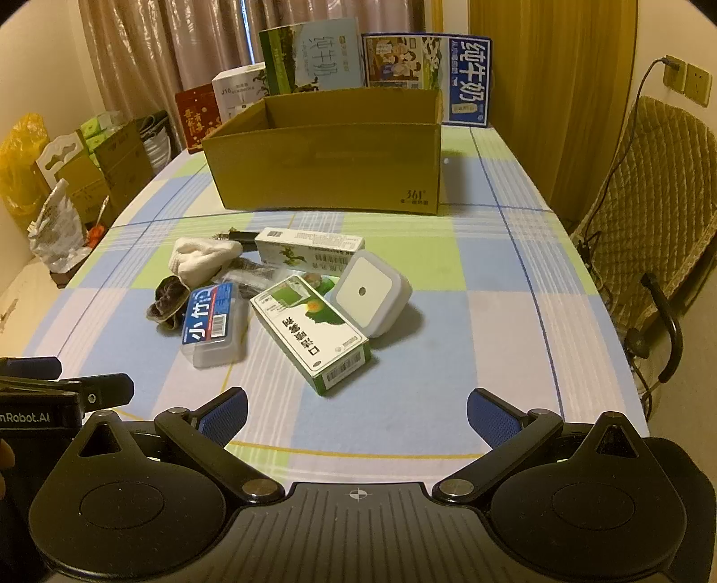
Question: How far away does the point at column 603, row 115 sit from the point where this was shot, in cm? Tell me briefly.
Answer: The point at column 603, row 115 is at a depth of 64.1 centimeters.

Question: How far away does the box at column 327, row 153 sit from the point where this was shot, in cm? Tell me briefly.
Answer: The box at column 327, row 153 is at a depth of 38.8 centimeters.

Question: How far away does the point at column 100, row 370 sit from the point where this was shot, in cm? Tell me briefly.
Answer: The point at column 100, row 370 is at a depth of 30.0 centimeters.

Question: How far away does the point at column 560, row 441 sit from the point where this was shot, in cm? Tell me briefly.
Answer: The point at column 560, row 441 is at a depth of 7.4 centimeters.

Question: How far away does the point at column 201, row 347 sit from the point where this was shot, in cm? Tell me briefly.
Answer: The point at column 201, row 347 is at a depth of 28.2 centimeters.

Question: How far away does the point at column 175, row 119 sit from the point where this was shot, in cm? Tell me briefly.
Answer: The point at column 175, row 119 is at a depth of 137.3 centimeters.

